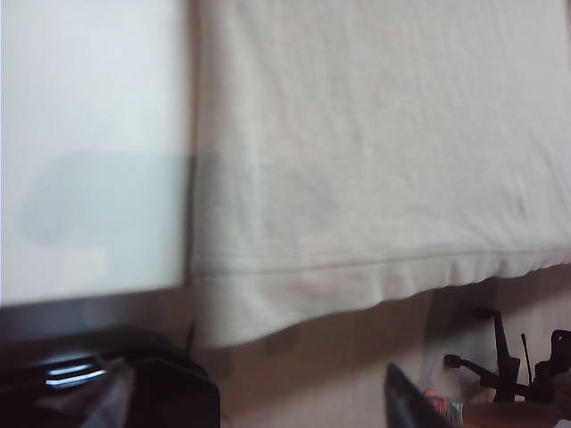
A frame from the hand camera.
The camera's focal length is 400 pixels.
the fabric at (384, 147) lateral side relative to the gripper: right
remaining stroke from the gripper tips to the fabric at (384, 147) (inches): 4.7
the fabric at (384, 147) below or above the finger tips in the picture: above
